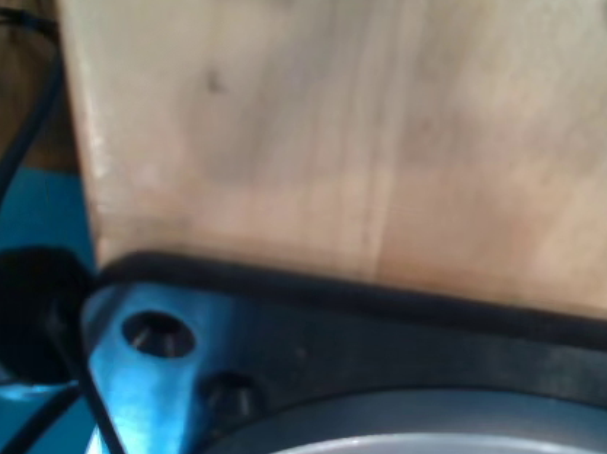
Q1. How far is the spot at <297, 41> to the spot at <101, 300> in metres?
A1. 0.052

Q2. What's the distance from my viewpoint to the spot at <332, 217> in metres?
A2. 0.123

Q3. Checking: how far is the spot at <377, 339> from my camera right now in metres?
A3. 0.130

